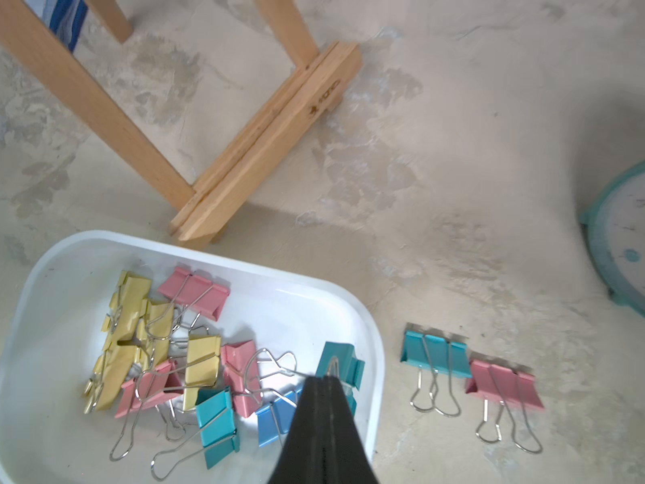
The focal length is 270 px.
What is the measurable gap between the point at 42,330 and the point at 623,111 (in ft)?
1.70

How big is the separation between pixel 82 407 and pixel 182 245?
0.15 m

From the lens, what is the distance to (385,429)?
0.23 meters

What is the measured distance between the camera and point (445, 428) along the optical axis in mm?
231

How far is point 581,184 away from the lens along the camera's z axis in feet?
0.82

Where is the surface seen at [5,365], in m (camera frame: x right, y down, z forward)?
(-0.207, 0.075, 0.177)

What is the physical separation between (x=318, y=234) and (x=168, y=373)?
0.16 m

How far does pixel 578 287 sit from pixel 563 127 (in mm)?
139

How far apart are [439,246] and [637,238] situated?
139 millimetres

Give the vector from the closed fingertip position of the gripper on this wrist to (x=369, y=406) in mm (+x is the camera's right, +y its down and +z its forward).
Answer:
(30, 49, 81)

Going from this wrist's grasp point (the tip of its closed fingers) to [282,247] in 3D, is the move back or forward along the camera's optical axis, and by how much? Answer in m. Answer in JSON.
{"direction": "forward", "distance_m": 0.153}

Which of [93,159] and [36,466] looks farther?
[93,159]

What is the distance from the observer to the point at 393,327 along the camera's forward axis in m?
0.24

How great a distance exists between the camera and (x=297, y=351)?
23.8 cm

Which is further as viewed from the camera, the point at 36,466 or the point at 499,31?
the point at 499,31

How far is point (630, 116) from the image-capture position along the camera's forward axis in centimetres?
25.5

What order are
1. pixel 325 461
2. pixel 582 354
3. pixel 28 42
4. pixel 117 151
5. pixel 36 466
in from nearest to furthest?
1. pixel 325 461
2. pixel 28 42
3. pixel 117 151
4. pixel 36 466
5. pixel 582 354

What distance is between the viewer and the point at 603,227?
0.22 meters

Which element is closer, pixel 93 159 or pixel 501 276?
pixel 501 276

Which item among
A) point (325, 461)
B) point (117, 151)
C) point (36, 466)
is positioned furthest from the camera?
point (36, 466)

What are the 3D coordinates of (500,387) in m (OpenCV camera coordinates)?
(0.144, 0.109, 0.219)

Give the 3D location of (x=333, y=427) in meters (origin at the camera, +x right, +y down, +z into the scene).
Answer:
(0.003, 0.045, 0.071)

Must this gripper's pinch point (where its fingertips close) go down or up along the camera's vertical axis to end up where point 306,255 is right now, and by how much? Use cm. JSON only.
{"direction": "up", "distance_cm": 3.8}

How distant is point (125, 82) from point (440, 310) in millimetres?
365

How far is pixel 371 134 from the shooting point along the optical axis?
0.848 ft

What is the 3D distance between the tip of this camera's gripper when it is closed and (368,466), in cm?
3.7

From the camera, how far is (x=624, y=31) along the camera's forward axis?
0.26m
